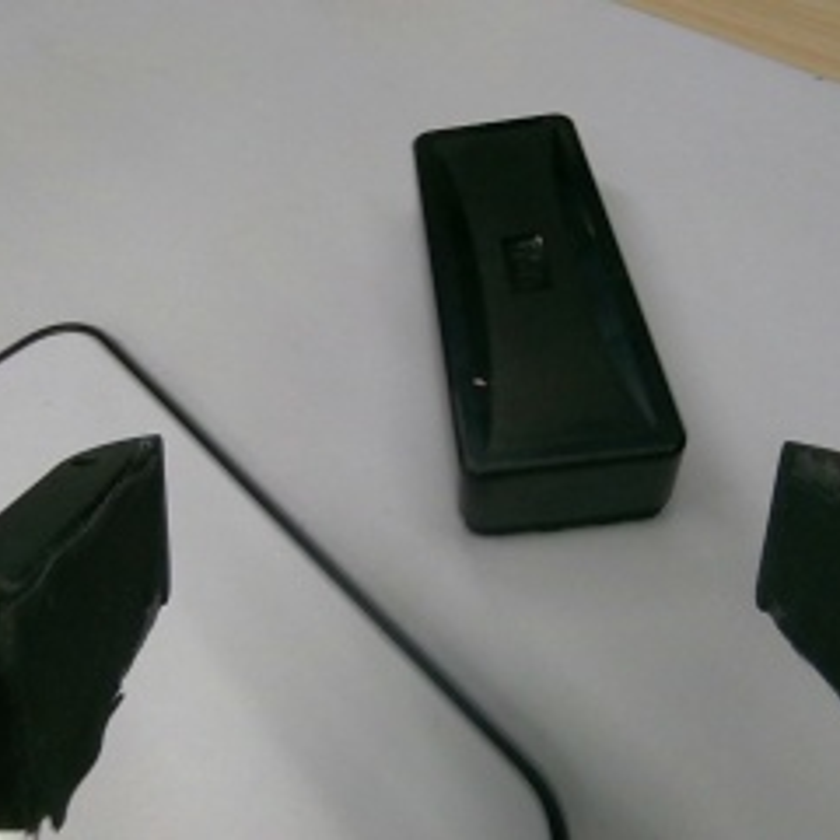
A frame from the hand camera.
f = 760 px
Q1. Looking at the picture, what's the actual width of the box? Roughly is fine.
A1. I'd estimate 5 centimeters.

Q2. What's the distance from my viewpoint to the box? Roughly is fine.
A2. About 18 centimeters from the camera.

